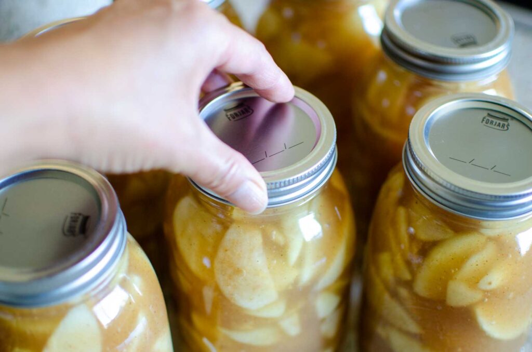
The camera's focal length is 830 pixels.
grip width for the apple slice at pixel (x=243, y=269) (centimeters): 2.5
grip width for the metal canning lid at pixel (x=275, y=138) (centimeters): 7.1
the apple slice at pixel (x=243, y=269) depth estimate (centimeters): 38.8
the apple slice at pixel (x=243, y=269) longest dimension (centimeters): 4.1
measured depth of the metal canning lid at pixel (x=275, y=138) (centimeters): 39.9
